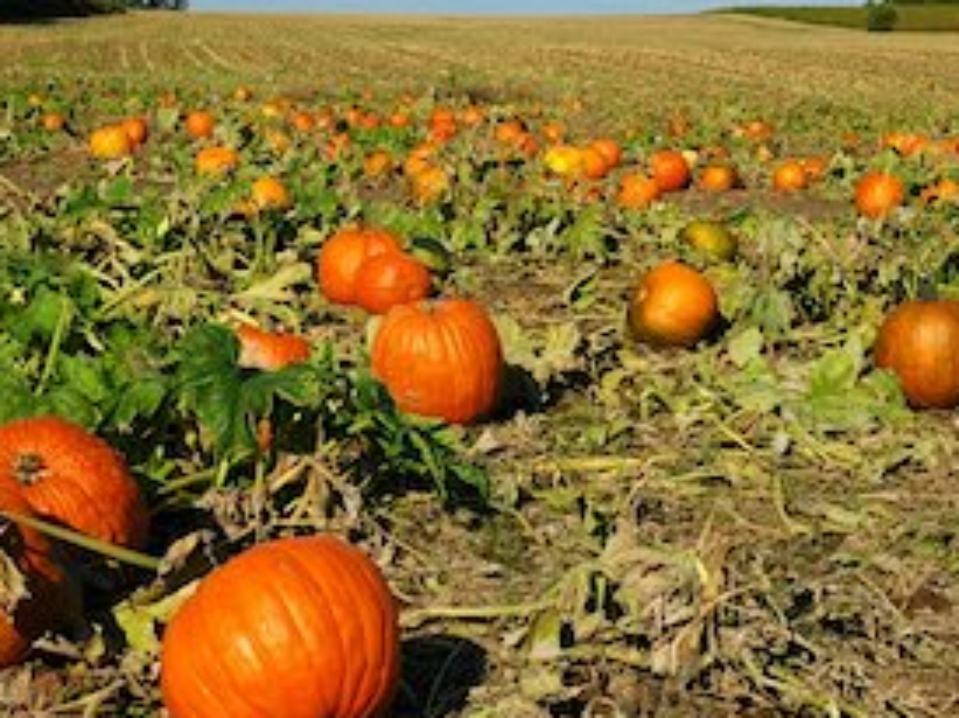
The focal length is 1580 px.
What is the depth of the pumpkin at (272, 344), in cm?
576.6
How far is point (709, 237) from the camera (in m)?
8.766
